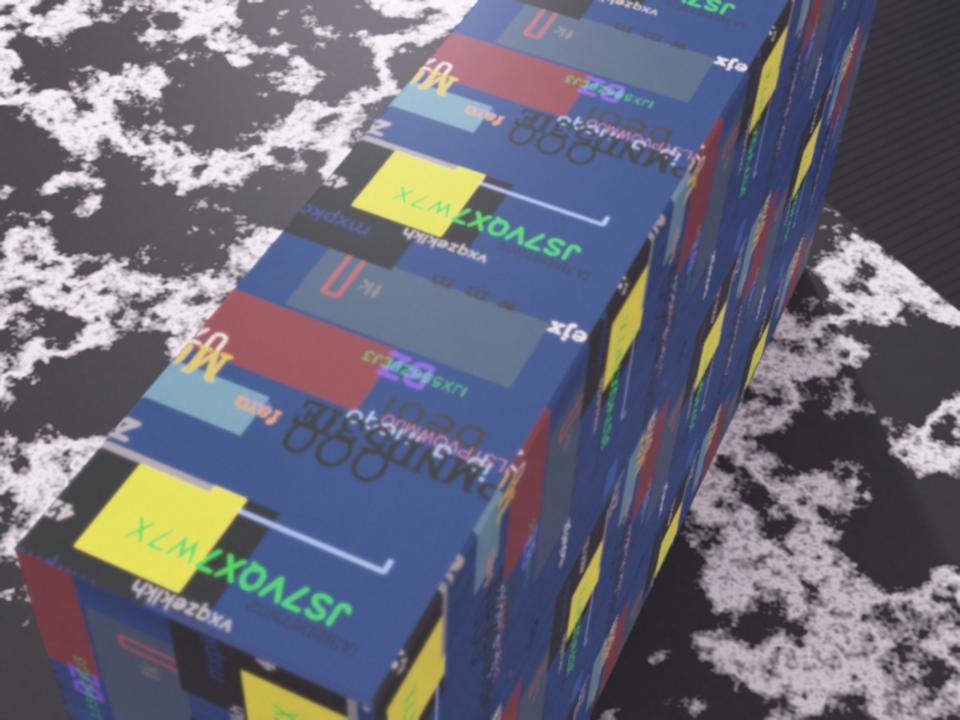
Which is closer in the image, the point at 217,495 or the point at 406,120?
the point at 217,495

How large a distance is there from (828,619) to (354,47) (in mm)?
295

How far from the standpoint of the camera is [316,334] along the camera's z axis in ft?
0.77

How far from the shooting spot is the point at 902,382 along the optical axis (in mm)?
483

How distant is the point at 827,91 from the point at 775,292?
0.241ft

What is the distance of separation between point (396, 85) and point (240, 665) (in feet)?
1.32

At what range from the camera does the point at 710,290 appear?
334 mm

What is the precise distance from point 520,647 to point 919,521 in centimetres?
21.2

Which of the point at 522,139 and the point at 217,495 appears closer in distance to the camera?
the point at 217,495

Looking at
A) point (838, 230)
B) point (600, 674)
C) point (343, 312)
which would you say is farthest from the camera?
point (838, 230)

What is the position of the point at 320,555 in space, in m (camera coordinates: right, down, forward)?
(-0.022, 0.027, 0.208)

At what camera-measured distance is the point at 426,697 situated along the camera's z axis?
21.7 cm

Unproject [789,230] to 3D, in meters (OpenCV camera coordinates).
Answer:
(0.088, -0.037, 0.436)

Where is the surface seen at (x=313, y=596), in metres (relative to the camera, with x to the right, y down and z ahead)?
(-0.022, 0.031, 0.203)

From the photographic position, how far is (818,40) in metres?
0.36

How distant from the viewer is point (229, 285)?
0.50 m

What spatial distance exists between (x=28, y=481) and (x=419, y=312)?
241mm

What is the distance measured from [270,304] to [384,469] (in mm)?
38

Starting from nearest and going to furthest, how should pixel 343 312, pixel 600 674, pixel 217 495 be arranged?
pixel 217 495
pixel 343 312
pixel 600 674

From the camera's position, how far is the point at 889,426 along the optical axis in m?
0.47

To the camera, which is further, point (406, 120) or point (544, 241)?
point (406, 120)

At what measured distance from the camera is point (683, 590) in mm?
426

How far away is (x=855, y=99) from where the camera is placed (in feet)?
6.48
